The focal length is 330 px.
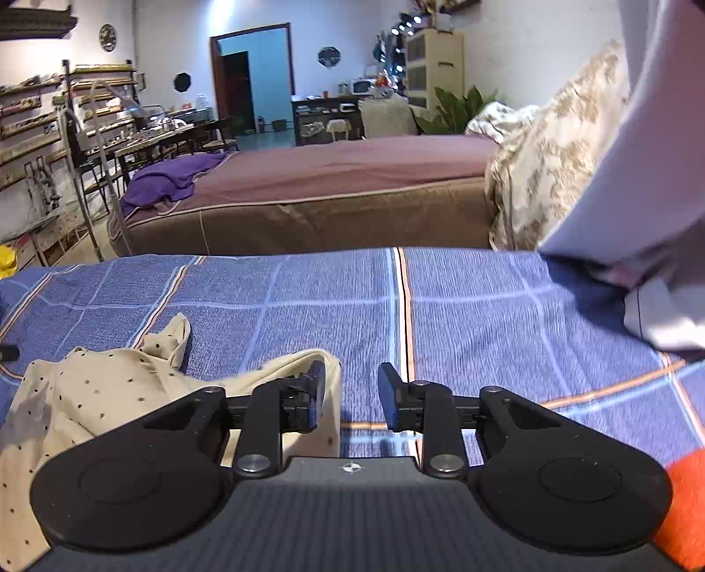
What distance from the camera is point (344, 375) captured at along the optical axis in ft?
0.96

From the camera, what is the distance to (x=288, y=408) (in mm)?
87

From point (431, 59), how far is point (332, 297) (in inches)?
91.85

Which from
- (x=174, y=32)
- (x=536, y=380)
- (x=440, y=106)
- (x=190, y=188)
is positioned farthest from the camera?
(x=174, y=32)

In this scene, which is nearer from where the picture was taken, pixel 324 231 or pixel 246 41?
pixel 324 231

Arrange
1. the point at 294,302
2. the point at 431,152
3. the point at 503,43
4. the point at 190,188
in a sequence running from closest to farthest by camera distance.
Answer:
the point at 294,302
the point at 190,188
the point at 431,152
the point at 503,43

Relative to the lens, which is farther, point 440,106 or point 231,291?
point 440,106

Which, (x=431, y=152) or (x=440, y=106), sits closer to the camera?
(x=431, y=152)

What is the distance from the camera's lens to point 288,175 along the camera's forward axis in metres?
0.86

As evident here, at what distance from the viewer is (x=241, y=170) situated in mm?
976

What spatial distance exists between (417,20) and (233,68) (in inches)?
121.02

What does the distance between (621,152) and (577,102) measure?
587mm

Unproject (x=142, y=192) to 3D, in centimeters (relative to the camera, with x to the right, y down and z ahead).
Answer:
(-62.3, -28.4, 80.0)

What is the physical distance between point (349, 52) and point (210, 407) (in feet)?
16.87

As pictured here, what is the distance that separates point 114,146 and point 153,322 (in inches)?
169.50

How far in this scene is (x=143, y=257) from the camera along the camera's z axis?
1.543ft

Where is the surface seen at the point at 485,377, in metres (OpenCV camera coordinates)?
(0.122, 0.082, 0.278)

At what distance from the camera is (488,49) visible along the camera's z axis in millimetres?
1545

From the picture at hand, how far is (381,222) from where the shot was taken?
2.825 feet

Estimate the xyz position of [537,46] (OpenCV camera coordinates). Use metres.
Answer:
(0.910, -1.194, 1.099)

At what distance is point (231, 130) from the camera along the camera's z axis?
4.35 meters

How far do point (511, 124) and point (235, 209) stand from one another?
1.11 m

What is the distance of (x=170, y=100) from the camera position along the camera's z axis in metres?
3.86
